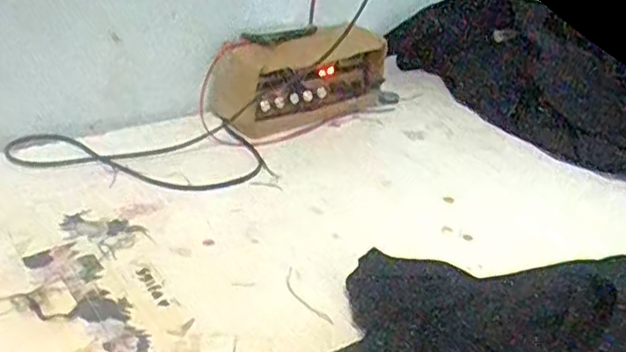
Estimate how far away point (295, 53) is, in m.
0.683
